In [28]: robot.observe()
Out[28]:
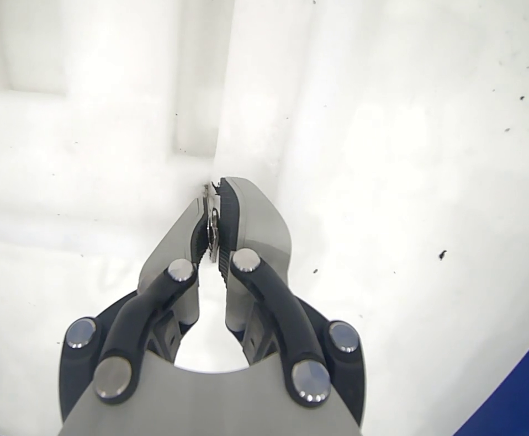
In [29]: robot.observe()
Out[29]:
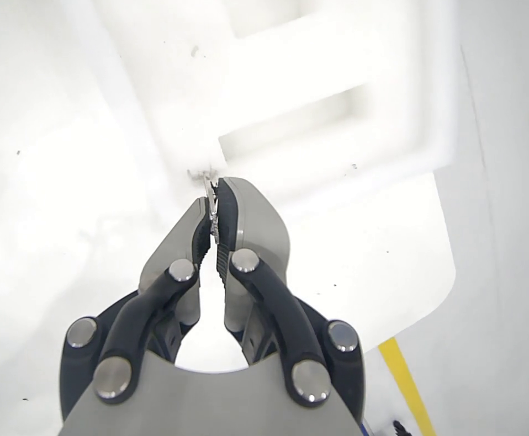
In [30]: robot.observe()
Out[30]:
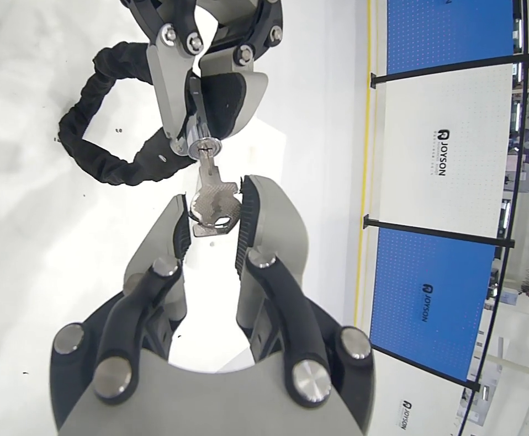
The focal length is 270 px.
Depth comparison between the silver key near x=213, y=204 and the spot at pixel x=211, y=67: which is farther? the spot at pixel x=211, y=67
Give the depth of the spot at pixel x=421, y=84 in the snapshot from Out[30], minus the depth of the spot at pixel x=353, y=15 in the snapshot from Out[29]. 255.9 cm
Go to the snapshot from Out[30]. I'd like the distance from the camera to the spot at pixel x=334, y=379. ~7.1 cm
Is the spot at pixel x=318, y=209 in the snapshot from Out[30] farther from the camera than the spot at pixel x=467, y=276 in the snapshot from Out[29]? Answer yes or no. yes
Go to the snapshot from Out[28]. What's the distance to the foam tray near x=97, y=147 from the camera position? ~14.5 cm
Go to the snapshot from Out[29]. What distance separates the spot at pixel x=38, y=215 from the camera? ~16.8 cm
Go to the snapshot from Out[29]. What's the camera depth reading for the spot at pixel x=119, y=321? ~6.5 cm
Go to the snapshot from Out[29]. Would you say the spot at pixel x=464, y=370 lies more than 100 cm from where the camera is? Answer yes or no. yes
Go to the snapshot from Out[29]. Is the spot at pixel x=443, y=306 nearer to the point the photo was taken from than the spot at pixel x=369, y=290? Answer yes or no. no
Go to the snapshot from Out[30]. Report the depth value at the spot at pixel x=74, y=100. ~29.3 cm
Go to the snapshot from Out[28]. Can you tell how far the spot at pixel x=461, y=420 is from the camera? ~32.8 cm
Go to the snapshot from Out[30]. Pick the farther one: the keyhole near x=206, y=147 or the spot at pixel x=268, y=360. the keyhole near x=206, y=147
